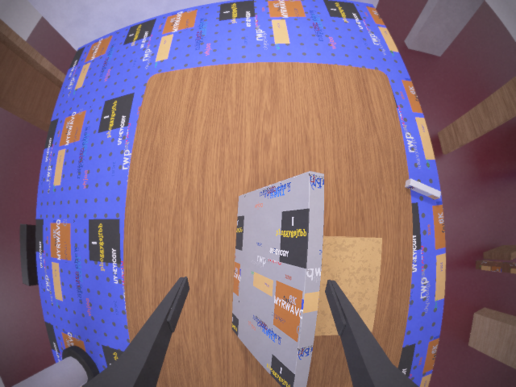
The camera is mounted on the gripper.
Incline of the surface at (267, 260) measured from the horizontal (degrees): 62
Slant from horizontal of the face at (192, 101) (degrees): 0
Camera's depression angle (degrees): 80
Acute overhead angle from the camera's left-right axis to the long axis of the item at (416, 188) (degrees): 18
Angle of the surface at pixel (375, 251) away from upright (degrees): 90
